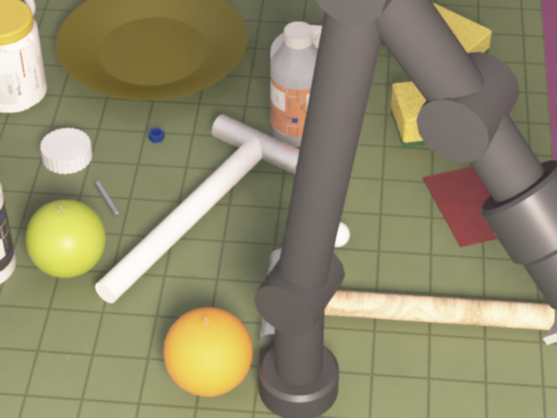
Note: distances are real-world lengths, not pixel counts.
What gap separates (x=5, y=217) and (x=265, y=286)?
32.4 cm

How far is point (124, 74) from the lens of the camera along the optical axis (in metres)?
1.594

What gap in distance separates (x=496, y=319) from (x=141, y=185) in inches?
16.08

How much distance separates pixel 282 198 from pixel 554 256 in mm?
499

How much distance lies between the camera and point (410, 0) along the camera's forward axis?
0.918 meters

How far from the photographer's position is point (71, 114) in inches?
61.05

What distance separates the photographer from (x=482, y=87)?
3.224ft

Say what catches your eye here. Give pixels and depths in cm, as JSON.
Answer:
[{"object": "plate", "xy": [150, 46], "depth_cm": 163.1}]

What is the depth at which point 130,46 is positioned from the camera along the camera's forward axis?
5.350 ft

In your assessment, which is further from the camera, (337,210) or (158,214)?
(158,214)

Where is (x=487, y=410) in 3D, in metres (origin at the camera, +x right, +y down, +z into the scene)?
(0.191, 0.184, 1.259)

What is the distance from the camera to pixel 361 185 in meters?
1.468

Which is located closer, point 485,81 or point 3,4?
point 485,81

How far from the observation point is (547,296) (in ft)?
3.348

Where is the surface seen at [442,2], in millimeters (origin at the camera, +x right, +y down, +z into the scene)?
(203, -255, 1699)

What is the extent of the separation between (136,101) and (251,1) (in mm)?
229

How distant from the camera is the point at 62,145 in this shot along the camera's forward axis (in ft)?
4.878

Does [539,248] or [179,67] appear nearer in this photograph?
[539,248]
